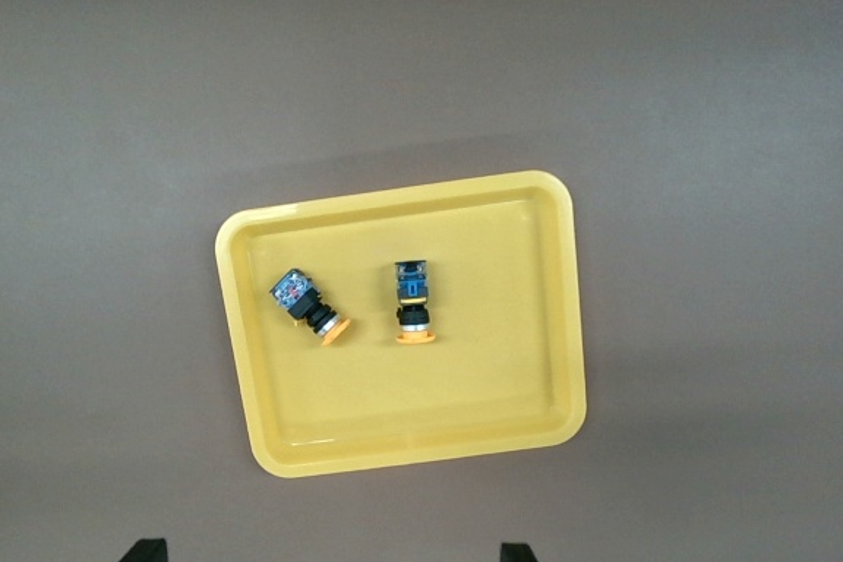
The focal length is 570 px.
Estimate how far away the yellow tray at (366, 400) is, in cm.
54.4
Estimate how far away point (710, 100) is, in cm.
52.2
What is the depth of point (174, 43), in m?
0.523
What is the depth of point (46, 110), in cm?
53.7
